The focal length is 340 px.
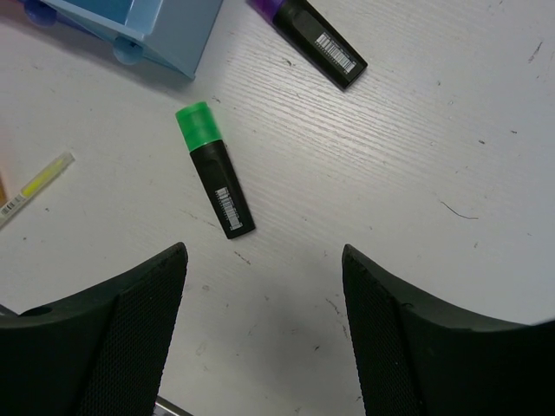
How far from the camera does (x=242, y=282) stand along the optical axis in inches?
10.73

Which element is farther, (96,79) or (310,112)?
(96,79)

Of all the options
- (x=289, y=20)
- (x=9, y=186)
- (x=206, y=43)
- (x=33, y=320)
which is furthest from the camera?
(x=9, y=186)

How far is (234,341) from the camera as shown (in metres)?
0.28

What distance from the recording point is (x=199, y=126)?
0.831ft

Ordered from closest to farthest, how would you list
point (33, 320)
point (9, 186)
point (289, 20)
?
point (33, 320), point (289, 20), point (9, 186)

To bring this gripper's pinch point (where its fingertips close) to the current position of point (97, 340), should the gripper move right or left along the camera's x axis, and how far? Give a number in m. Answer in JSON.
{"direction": "left", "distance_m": 0.034}

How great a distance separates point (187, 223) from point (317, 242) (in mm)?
106

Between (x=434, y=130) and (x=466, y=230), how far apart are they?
76 mm

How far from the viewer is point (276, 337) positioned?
0.27 meters

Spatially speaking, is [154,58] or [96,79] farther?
[96,79]

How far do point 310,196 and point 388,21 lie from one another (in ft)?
0.45

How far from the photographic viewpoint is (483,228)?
0.24 metres

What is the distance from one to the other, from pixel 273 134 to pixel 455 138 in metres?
0.13

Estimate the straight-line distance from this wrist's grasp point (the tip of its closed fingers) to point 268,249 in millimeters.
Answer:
119

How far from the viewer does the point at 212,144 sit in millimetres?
253

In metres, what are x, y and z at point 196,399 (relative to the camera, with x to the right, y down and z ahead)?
(-0.069, 0.159, 0.286)

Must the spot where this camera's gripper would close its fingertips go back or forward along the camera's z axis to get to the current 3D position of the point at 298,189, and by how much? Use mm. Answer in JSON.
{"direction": "forward", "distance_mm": 112}

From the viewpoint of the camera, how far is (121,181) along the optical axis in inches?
11.08

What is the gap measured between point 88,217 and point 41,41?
0.502 ft

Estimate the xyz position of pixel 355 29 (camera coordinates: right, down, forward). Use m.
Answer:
(0.057, -0.135, 0.247)

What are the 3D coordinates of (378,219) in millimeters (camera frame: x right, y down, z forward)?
(75, 5, 254)

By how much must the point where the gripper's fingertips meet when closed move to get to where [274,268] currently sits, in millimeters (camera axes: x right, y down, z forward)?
(4, 27, 118)

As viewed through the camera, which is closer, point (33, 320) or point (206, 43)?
point (33, 320)

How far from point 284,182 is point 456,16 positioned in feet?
0.55

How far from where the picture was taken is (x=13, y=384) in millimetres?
56

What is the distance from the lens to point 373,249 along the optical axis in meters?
0.26
